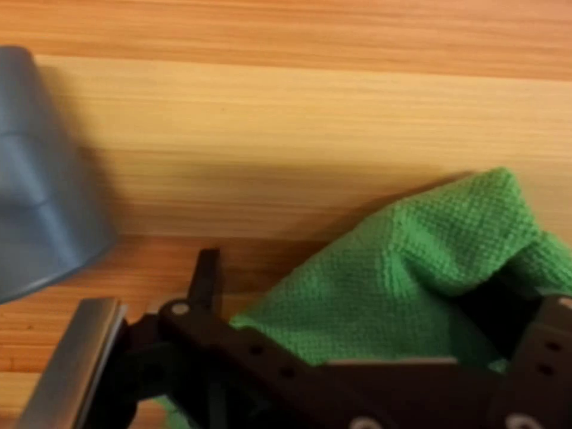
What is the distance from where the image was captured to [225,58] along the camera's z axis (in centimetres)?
14.2

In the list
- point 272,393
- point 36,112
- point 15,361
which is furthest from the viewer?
point 15,361

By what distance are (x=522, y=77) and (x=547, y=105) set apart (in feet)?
0.044

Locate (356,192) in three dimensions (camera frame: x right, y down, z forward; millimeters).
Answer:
(25, -8, 158)

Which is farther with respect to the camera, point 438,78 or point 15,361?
point 15,361

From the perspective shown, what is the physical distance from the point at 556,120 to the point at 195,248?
134 mm

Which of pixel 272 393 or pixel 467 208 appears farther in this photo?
pixel 467 208

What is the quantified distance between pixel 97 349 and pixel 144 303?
73 mm

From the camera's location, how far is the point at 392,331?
0.465 ft

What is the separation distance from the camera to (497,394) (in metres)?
0.077

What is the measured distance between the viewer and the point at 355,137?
15.2 centimetres

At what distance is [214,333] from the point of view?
0.099 metres

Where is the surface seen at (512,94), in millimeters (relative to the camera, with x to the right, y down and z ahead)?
(76, -40, 151)

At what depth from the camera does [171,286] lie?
16.5 cm

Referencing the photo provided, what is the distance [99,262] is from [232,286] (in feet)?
0.165

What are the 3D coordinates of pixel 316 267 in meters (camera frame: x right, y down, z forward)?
(0.010, 0.017, 0.143)

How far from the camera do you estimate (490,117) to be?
0.153 meters

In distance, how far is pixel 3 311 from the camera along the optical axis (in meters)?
0.163

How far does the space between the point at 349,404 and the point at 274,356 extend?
2.0 cm

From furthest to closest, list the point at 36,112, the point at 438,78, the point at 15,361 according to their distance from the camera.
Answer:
the point at 15,361 > the point at 438,78 > the point at 36,112

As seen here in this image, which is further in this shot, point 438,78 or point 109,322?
point 438,78

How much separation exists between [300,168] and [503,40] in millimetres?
77

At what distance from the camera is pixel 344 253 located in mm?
141
